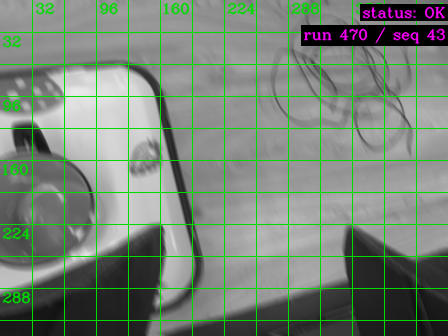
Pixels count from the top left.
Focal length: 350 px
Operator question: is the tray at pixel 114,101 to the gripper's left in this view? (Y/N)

Y

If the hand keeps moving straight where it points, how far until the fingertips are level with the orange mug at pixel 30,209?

About 4.5in, forward only.

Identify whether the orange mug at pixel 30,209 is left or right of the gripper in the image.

The orange mug at pixel 30,209? left.

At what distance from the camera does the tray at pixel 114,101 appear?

14.7in from the camera.

